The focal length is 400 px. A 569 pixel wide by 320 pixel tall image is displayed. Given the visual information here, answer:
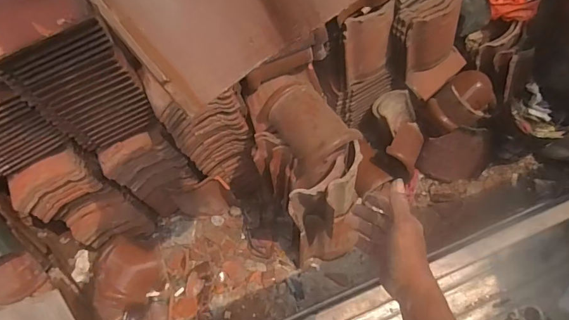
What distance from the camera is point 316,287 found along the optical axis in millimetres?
1941

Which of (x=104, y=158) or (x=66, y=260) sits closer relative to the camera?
(x=104, y=158)

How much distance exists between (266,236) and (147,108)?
0.895m

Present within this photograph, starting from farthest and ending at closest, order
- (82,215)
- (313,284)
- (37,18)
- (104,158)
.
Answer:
(313,284) > (82,215) > (104,158) > (37,18)

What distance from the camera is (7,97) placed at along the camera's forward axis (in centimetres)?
122.5

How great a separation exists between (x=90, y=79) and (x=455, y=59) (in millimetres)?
1614

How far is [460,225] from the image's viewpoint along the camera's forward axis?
2.052 metres

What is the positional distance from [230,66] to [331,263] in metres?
1.506

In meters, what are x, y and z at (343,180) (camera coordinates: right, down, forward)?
(0.219, 0.078, 1.479)

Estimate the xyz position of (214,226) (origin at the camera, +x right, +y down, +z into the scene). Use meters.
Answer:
(-0.355, 0.341, 2.052)

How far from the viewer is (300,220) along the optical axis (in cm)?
163.2

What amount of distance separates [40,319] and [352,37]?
1759mm

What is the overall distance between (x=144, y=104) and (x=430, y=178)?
1416mm

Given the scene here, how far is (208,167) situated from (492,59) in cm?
144.5

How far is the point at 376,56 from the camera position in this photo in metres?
1.816

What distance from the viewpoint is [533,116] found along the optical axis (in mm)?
1821

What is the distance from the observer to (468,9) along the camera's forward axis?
1.860 m

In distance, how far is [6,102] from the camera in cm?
123.8

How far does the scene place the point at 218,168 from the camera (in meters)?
1.828

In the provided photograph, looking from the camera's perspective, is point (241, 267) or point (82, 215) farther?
point (241, 267)

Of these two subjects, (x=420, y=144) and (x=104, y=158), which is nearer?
(x=104, y=158)

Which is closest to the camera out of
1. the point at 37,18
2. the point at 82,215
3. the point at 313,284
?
the point at 37,18

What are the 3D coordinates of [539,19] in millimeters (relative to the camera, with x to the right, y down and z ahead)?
(1401, -766, 2205)
